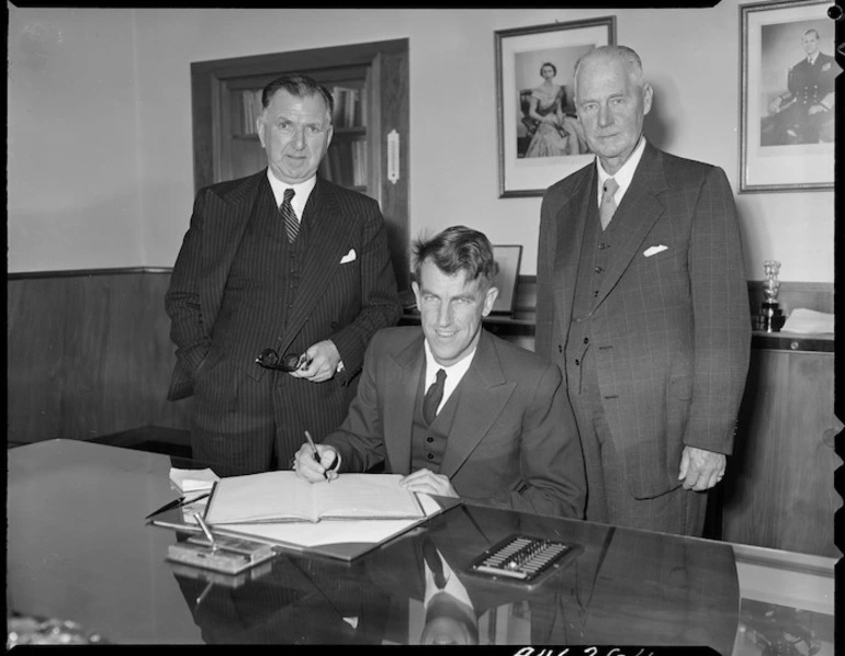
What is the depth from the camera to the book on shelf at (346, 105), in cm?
502.3
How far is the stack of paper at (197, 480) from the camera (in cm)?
198.3
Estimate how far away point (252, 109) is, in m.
5.410
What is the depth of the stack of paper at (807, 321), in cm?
352.5
